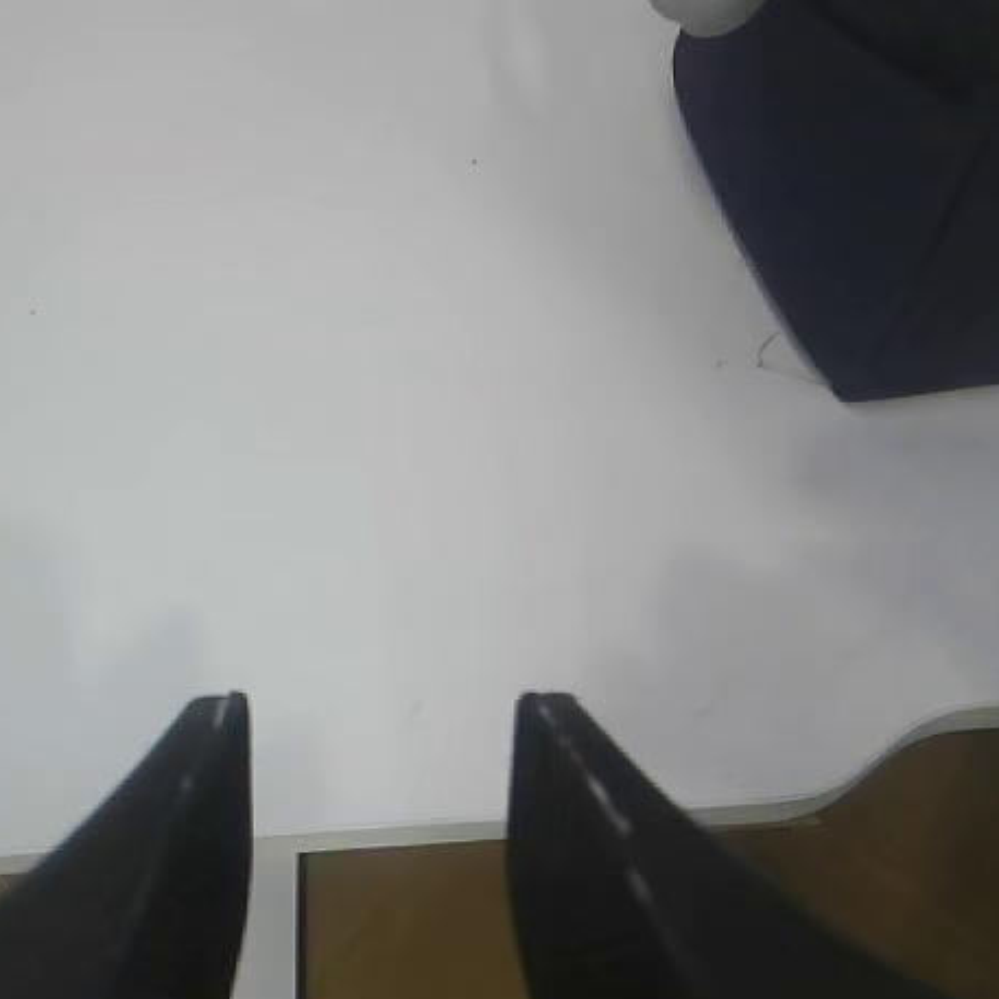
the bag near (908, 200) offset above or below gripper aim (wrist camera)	Up 1.4 inches.
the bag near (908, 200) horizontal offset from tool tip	Right 6.4 inches.
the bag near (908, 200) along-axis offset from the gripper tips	9.4 inches.
